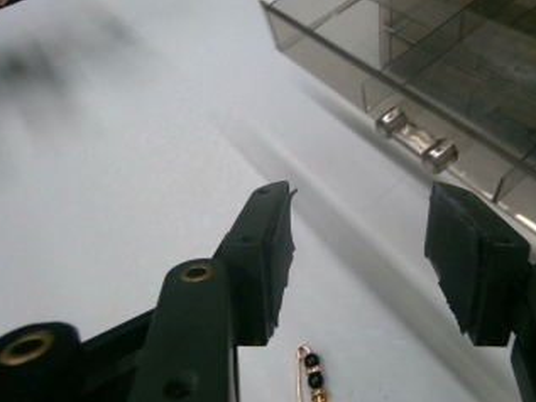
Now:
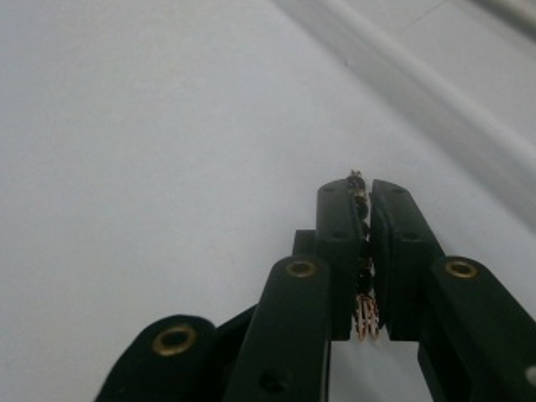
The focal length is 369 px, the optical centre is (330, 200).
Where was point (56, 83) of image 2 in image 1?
[107, 259]
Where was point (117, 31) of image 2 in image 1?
[152, 210]
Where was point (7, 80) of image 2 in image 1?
[70, 256]
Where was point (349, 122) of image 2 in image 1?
[328, 291]
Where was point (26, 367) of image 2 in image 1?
out of view
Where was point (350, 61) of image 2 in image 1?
[329, 236]
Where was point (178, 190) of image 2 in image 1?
hidden
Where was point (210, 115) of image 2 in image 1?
hidden
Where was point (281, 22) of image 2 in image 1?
hidden
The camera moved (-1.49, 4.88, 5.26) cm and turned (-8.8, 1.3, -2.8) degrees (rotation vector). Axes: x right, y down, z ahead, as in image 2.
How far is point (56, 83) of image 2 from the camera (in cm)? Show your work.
In image 1: (107, 259)
Lens distortion: small
Without the rotation = (107, 259) rotated by (8.8, -1.3, 2.8) degrees = (97, 191)
Shift in y = 191 − 83 = 108 px
Pixels from centre = 191 − 200 = -9 px
Depth = (focal length × move down − pixels from centre × move ahead) ÷ shift = (369 × 4.88 − (-9) × 5.26) ÷ 108 = (1800.72 − (-47.34)) ÷ 108 = 1848.06 ÷ 108 = 17.1 cm
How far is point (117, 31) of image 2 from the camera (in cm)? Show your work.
In image 1: (152, 210)
Lens distortion: small
Without the rotation = (152, 210) rotated by (8.8, -1.3, 2.8) degrees = (141, 144)
Shift in y = 144 − 31 = 113 px
Pixels from centre = 144 − 200 = -56 px
Depth = (focal length × move down − pixels from centre × move ahead) ÷ shift = (369 × 4.88 − (-56) × 5.26) ÷ 113 = (1800.72 − (-294.56)) ÷ 113 = 2095.28 ÷ 113 = 18.5 cm
